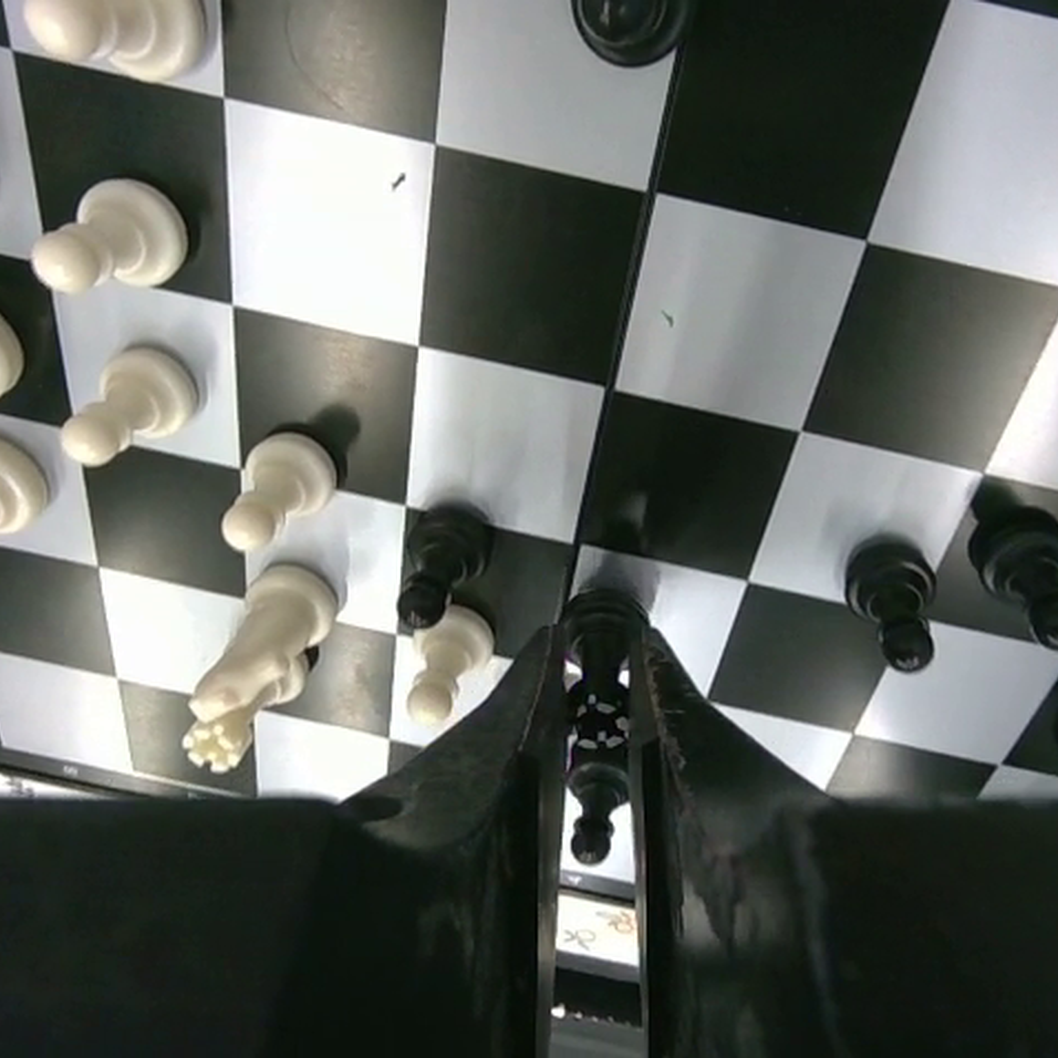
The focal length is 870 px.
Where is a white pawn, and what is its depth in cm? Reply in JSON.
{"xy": [125, 237], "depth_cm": 12.8}
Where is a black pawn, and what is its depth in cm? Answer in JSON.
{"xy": [888, 574], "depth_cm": 15.0}
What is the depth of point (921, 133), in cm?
11.8
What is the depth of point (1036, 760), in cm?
17.8
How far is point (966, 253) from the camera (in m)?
0.126
